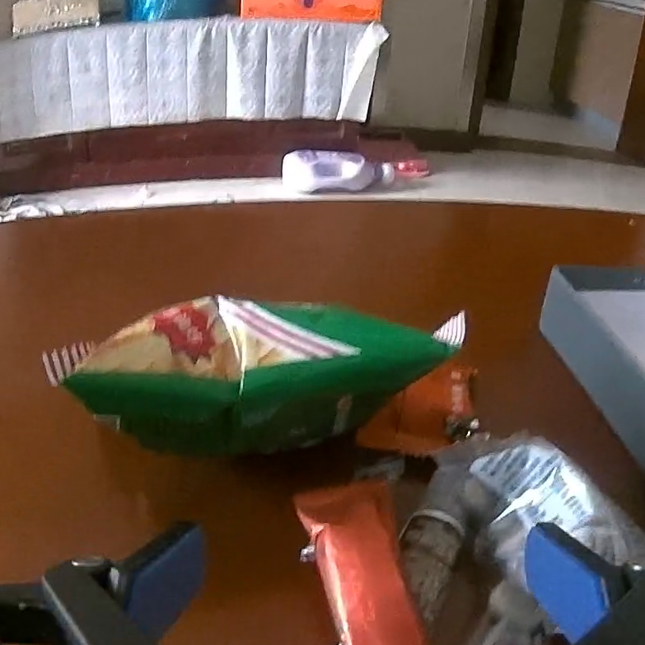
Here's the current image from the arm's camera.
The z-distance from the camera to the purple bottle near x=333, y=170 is 169.5 centimetres.
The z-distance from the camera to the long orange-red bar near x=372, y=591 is 17.8 centimetres.
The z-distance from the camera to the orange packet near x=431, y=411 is 26.4 centimetres.
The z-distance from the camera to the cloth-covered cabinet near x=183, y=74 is 153.7 centimetres.
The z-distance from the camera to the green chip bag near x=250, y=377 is 20.1 centimetres.
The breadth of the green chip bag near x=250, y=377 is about 5.6 centimetres.
